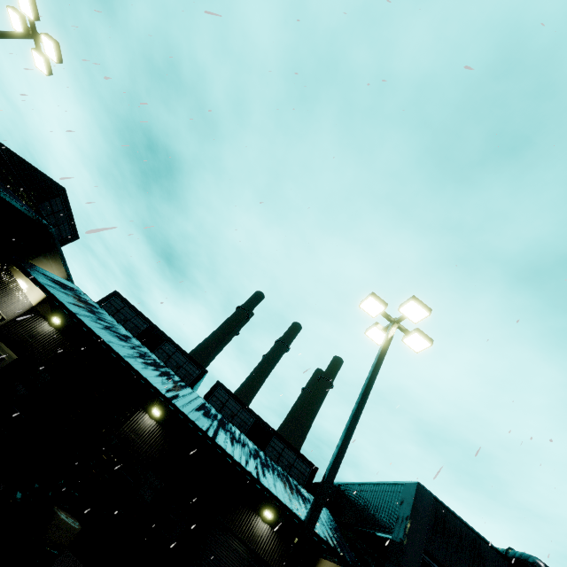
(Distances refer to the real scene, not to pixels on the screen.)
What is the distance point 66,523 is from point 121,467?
5639mm

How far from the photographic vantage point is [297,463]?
74.9 ft

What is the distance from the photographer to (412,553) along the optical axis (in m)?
12.7

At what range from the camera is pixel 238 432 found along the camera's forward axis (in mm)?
19188

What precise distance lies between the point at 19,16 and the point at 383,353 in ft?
56.9

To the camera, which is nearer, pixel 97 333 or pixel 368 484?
pixel 97 333

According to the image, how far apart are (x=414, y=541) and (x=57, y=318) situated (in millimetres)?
24230

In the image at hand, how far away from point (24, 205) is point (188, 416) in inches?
568

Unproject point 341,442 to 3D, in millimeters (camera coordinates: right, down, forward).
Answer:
(1307, 3583, 6387)

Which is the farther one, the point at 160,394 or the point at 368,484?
the point at 368,484

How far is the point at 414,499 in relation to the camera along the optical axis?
1409 cm

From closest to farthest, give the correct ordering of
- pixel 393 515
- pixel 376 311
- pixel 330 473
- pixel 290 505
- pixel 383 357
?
pixel 330 473, pixel 383 357, pixel 376 311, pixel 290 505, pixel 393 515

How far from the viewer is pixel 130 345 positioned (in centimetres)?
1769

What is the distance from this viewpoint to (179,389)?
56.4 feet

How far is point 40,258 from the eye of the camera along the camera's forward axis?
17.1 m

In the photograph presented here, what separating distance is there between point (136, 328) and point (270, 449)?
48.9ft

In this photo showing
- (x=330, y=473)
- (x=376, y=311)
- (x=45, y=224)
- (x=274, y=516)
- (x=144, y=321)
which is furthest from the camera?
(x=144, y=321)

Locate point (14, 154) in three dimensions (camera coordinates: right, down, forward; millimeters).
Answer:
(-17813, -8540, 18781)

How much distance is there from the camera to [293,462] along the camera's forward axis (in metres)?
22.8

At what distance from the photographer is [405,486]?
15102 mm

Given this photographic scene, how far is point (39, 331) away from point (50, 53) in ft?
52.5

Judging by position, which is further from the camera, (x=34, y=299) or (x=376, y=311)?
(x=34, y=299)

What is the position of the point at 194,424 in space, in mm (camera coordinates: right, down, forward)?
(-4259, 6760, 13562)
